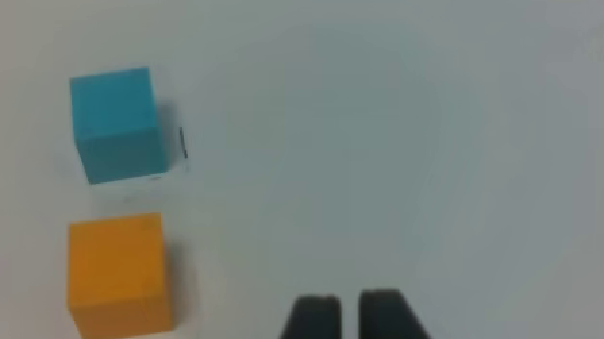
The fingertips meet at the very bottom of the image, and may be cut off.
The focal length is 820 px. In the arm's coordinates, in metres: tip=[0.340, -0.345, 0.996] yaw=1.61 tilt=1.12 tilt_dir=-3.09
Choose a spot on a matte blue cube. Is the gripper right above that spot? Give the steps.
Matte blue cube: at (115, 119)
Where the gripper would land: below the picture
Offset right in the picture ≈ -0.096 m
Offset up in the picture ≈ 0.217 m
Picture right, in the arm's axes = (cos(yaw), sin(yaw)) = (cos(1.61), sin(1.61)) = (-0.039, 0.999)
Picture up, in the arm's axes = (-sin(yaw), cos(yaw)) = (-0.999, -0.039)
Move = offset right × picture right + offset up × picture up = -0.096 × (-0.039, 0.999) + 0.217 × (-0.999, -0.039) = (-0.213, -0.104) m
Goal = tip + move = (0.340, -0.345) + (-0.213, -0.104) = (0.127, -0.449) m
Distance to move = √((-0.213)² + (-0.104)²) = 0.237 m
Lined up (within 0.02 m)? 0.237 ≥ 0.02, so no
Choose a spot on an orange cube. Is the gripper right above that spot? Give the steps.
Orange cube: at (118, 299)
Where the gripper would land: below the picture
Offset right in the picture ≈ -0.084 m
Offset up in the picture ≈ 0.123 m
Picture right, in the arm's axes = (cos(yaw), sin(yaw)) = (cos(1.61), sin(1.61)) = (-0.039, 0.999)
Picture up, in the arm's axes = (-sin(yaw), cos(yaw)) = (-0.999, -0.039)
Move = offset right × picture right + offset up × picture up = -0.084 × (-0.039, 0.999) + 0.123 × (-0.999, -0.039) = (-0.120, -0.089) m
Goal = tip + move = (0.340, -0.345) + (-0.120, -0.089) = (0.220, -0.434) m
Distance to move = √((-0.120)² + (-0.089)²) = 0.149 m
Lined up (within 0.02 m)? 0.149 ≥ 0.02, so no
